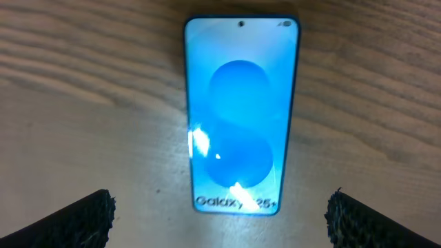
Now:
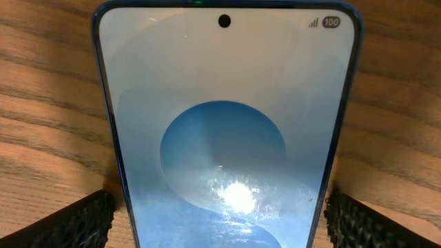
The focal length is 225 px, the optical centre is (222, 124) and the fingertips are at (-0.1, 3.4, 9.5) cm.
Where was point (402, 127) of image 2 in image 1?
[331, 77]
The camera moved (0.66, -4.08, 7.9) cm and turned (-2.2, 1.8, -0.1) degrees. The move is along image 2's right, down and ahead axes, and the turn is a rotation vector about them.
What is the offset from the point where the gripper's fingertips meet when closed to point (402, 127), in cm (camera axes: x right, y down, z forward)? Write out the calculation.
Same point in image 1: (331, 77)
Lens distortion: small
With the camera's turn undone = (331, 77) rotated by (2.2, -1.8, 0.1) degrees = (323, 69)
Parallax in x = 323 - 402 = -79 px
Pixels from centre = 323 - 222 = 101 px
Depth = (focal length * move right - pixels from centre * move ahead) / parallax = (225 * 0.66 - 101 * 7.9) / (-79) = (148.5 - 797.9) / (-79) = -649.4 / (-79) = 8.2 cm
Right of the camera = (x - centre x) * depth / focal length = (402 - 222) * 8.2 / 225 = 6.6 cm
Down from the camera = (y - centre y) * depth / focal length = (127 - 124) * 8.2 / 225 = 0.1 cm
From the fingertips = (right, down, depth) - fingertips = (6.6, 0.1, 8.2) - (-0.1, 3.4, 9.5) = (6.7, -3.3, -1.3) cm
Is that point where the fingertips would close? no
